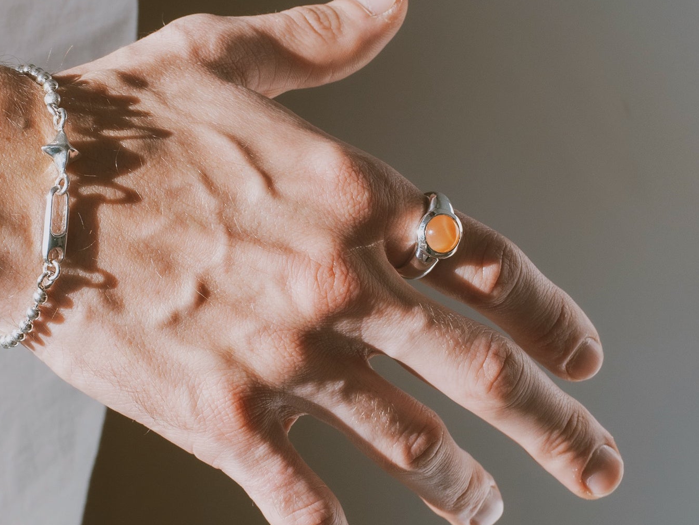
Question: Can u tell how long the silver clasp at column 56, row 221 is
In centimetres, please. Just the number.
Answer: 2.1

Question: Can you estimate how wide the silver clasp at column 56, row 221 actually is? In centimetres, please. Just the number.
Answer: 0.5

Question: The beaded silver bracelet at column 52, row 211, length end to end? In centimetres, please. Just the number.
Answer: 6.3

